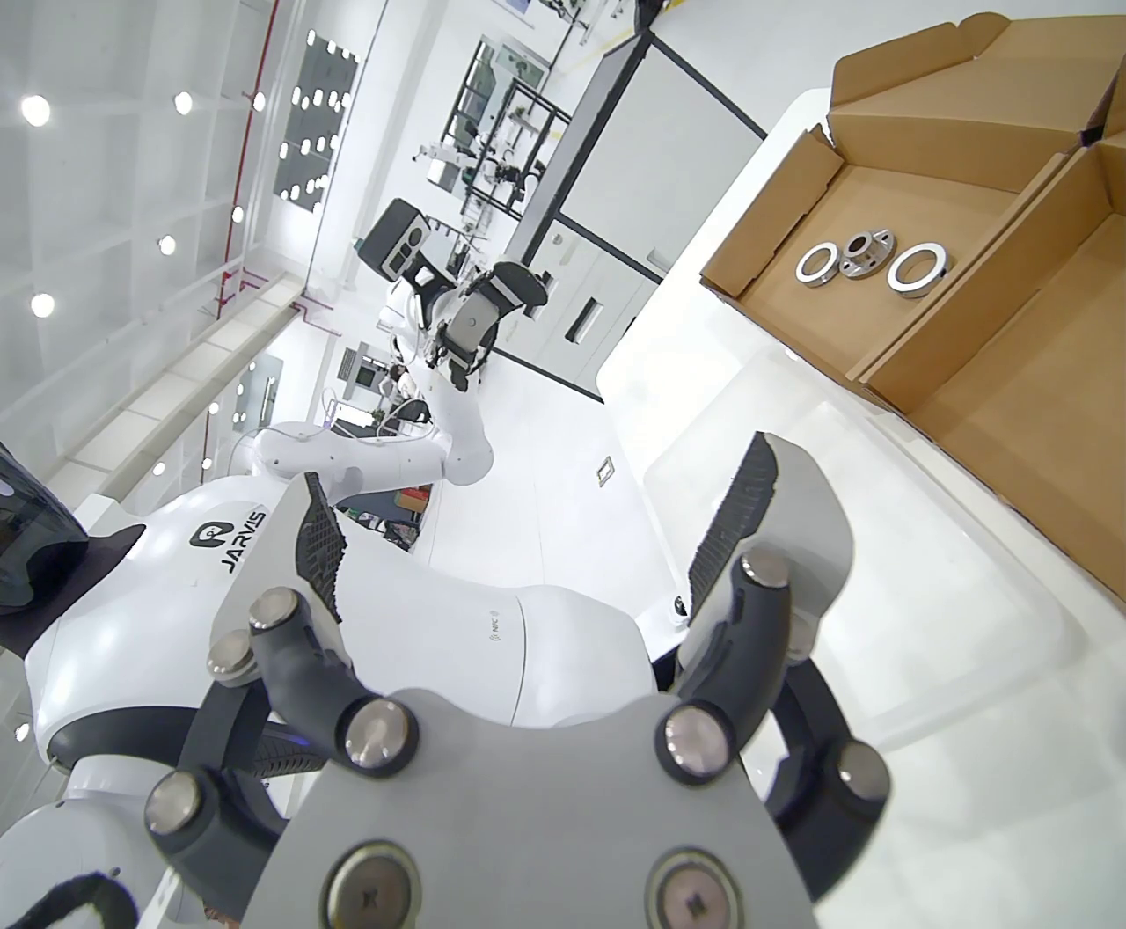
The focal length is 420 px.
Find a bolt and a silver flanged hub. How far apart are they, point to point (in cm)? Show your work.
Bolt: at (173, 801), depth ≈ 5.7 cm
Silver flanged hub: at (869, 250), depth ≈ 41.1 cm
Gap in the image plane ≈ 47.6 cm
Depth gap = 41.1 - 5.7 = 35.4 cm
Straight-line distance = √(gap in the image plane² + depth gap²) = √(47.6² + 35.4²) = 59.3 cm
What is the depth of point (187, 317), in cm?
529.1
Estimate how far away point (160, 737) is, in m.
0.300
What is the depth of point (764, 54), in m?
2.096
